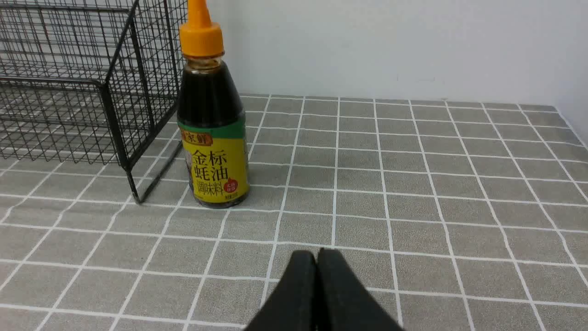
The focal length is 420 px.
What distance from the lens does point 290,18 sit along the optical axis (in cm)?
53.0

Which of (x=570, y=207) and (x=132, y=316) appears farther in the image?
(x=570, y=207)

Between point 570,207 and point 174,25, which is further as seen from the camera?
point 174,25

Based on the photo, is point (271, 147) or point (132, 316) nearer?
point (132, 316)

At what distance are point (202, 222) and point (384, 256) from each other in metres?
0.161

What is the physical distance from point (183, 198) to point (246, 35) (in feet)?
0.845

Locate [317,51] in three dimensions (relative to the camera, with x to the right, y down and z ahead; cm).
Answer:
(3.1, -15.8, 55.6)

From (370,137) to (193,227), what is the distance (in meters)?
0.244

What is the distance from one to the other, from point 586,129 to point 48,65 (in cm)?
76.6

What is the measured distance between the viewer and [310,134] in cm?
50.5

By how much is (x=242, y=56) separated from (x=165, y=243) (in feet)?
1.017

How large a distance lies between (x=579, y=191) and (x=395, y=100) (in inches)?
9.76

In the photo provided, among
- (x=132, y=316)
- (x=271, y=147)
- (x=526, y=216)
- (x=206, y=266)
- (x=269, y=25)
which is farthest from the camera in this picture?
(x=269, y=25)

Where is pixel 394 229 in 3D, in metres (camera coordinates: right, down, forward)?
(0.090, 0.053, 0.371)

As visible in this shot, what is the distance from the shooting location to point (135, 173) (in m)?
0.429

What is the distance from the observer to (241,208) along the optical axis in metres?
0.388

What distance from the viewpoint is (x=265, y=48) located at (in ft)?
1.832

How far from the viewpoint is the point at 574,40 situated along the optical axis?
0.526 meters

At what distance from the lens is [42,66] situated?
59.5cm

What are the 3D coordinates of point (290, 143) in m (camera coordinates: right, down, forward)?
(-0.004, -0.031, 0.488)

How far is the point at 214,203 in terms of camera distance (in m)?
0.386

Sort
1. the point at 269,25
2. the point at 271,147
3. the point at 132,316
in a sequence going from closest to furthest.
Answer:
the point at 132,316
the point at 271,147
the point at 269,25

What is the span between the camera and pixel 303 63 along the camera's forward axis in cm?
56.7
